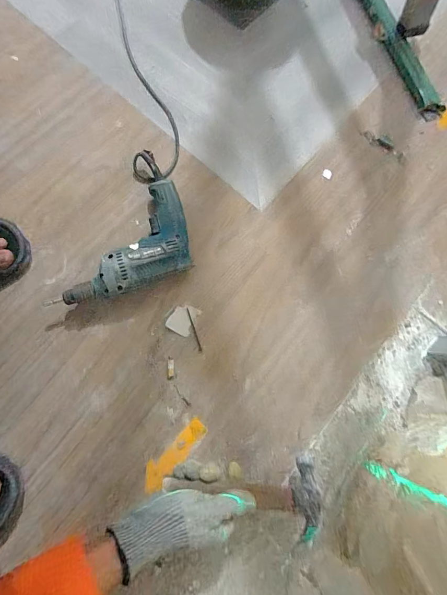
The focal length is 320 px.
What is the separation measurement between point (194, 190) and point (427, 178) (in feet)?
1.491

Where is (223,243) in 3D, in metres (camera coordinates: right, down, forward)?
(-0.003, -0.102, 0.574)

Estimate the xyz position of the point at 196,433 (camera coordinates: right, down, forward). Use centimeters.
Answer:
(-4.7, 20.3, 53.9)

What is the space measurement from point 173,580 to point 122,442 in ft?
0.616

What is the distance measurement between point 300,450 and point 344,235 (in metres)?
0.367

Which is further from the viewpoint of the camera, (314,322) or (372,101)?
(372,101)

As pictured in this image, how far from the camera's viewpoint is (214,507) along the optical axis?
0.431m

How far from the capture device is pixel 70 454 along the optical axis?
51.0 centimetres

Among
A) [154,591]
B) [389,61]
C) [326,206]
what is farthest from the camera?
[389,61]

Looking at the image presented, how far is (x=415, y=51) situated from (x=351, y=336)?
0.656 meters

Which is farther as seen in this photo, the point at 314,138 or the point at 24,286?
the point at 314,138

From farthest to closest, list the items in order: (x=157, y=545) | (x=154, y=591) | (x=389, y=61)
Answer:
(x=389, y=61) > (x=154, y=591) > (x=157, y=545)

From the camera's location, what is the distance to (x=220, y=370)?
1.827 ft

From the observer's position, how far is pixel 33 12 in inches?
23.97

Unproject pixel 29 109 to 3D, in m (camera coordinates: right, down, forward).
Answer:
(-0.384, -0.374, 0.550)

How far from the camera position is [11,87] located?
0.551m

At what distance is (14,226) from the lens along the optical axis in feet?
1.690

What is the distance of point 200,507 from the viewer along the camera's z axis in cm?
42.2

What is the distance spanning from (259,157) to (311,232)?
0.178m

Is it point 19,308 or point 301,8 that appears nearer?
point 19,308

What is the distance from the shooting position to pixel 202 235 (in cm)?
56.7

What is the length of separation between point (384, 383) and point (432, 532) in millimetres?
223

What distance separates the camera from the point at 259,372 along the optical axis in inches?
22.31
